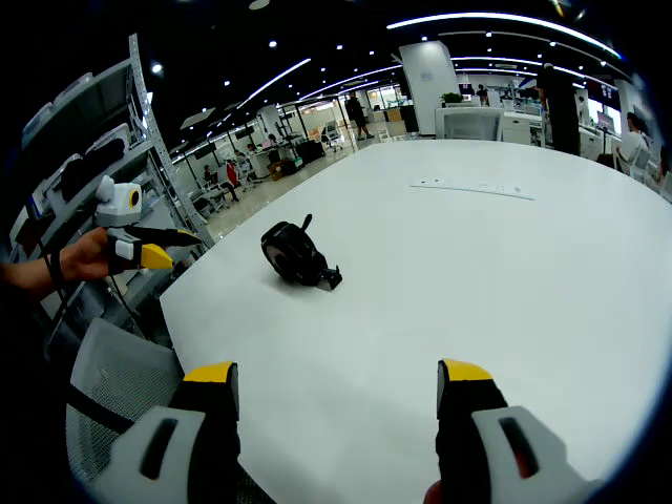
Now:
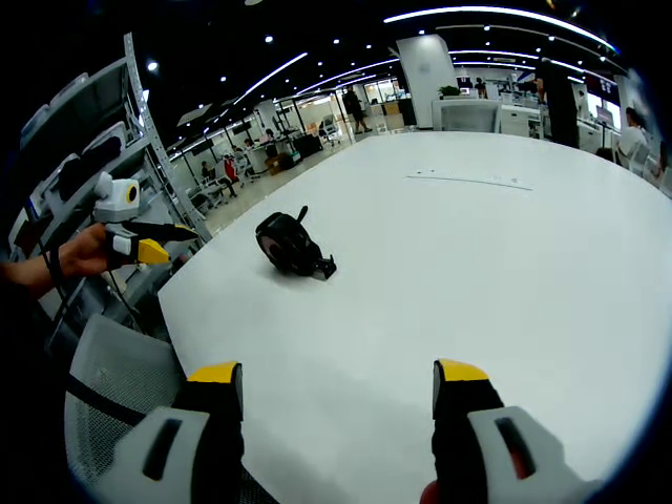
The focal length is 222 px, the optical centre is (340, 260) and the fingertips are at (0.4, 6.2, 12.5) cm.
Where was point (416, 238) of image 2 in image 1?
[420, 248]
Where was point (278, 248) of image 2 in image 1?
[284, 258]
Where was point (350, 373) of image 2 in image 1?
[353, 380]
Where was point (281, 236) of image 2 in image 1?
[286, 245]
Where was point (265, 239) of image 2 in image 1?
[270, 249]
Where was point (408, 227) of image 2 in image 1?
[413, 237]
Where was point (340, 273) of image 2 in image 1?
[346, 283]
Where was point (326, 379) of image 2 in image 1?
[328, 386]
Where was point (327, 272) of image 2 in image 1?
[332, 282]
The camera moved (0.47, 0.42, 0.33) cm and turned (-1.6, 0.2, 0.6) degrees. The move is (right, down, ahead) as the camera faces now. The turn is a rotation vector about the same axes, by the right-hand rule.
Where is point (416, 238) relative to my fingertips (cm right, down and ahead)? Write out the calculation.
Same point in image 1: (420, 248)
Lens distortion: small
Without the rotation = (420, 248) rotated by (1.6, -0.2, -0.6) degrees = (419, 241)
Disparity in x = 419 - 416 = 3 px, too small to triangulate
Depth by eye ≈ 30.7 cm
Right of the camera ≈ 11.0 cm
Down from the camera ≈ -3.1 cm
From the fingertips = (right, down, depth) - fingertips = (11.0, -3.1, 30.7) - (0.4, 6.2, 12.5) = (10.6, -9.3, 18.2) cm
Between the fingers? no
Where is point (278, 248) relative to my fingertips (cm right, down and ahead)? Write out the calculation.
Same point in image 1: (284, 258)
Lens distortion: small
Without the rotation = (284, 258) rotated by (1.6, -0.2, -0.6) degrees = (283, 252)
Disparity in x = 283 - 278 = 5 px, too small to triangulate
Depth by eye ≈ 29.7 cm
Right of the camera = (x - centre x) * depth / focal length = (278 - 340) * 29.7 / 222 = -8.3 cm
Down from the camera = (y - centre y) * depth / focal length = (248 - 260) * 29.7 / 222 = -1.6 cm
From the fingertips = (right, down, depth) - fingertips = (-8.3, -1.6, 29.7) - (0.4, 6.2, 12.5) = (-8.7, -7.8, 17.2) cm
Between the fingers? no
